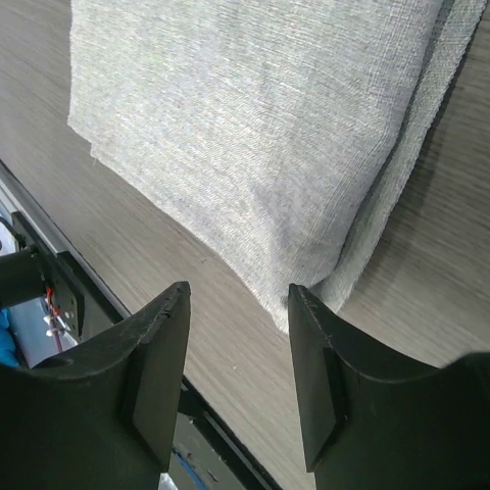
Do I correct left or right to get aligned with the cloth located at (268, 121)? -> From what I can see, right.
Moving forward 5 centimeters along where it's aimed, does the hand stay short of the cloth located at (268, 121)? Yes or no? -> yes
